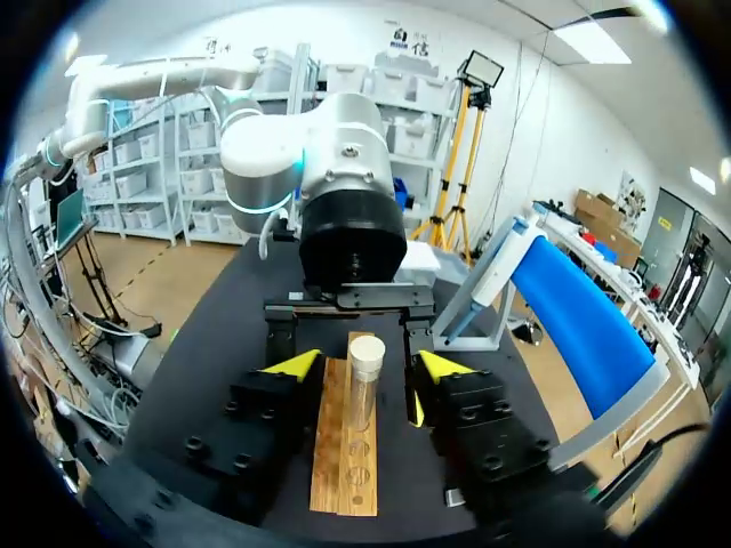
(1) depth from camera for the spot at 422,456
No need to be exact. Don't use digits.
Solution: twenty-four centimetres
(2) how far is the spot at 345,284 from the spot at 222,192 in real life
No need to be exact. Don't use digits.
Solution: two hundred thirteen centimetres
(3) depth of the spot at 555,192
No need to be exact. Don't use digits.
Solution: two hundred twenty-three centimetres
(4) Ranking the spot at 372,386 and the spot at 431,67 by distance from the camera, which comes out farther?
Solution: the spot at 431,67
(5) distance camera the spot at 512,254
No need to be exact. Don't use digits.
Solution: twenty-five centimetres
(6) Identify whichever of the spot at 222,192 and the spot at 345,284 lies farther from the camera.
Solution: the spot at 222,192
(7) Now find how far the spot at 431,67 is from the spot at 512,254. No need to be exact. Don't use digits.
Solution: two hundred thirty-two centimetres
